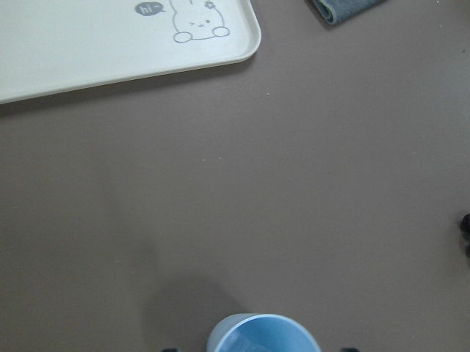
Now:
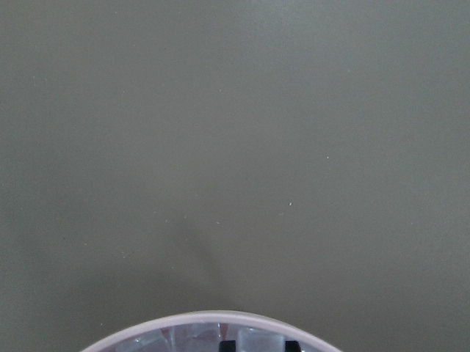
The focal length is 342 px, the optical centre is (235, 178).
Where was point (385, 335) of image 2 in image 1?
out of view
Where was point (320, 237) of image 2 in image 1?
out of view
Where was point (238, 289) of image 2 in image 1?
out of view
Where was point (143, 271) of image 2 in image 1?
out of view
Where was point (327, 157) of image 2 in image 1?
out of view
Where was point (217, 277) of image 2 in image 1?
out of view
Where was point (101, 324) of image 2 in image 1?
out of view
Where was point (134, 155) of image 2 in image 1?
out of view
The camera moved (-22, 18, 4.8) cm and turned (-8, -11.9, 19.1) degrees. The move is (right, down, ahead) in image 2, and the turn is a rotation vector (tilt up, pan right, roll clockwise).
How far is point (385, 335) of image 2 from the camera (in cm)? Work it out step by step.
In image 1: out of view, so can't triangulate
Depth ≈ 22.3 cm
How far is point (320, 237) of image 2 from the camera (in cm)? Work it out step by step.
In image 1: out of view, so can't triangulate
Depth ≈ 23.3 cm
